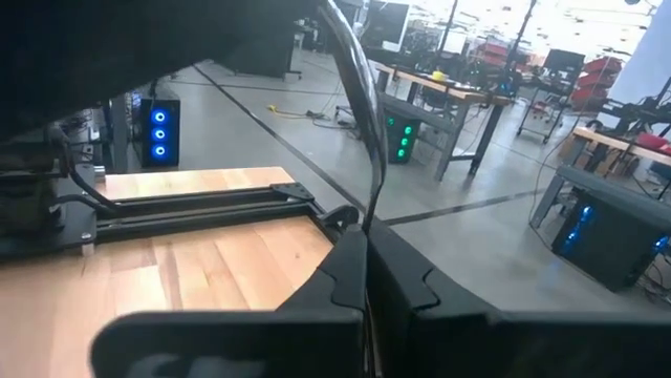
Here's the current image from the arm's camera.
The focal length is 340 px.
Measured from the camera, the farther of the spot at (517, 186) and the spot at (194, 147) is the spot at (517, 186).
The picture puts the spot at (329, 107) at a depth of 17.4 feet.
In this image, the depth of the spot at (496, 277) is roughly 7.3 feet.
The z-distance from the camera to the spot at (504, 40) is 14.6 feet.
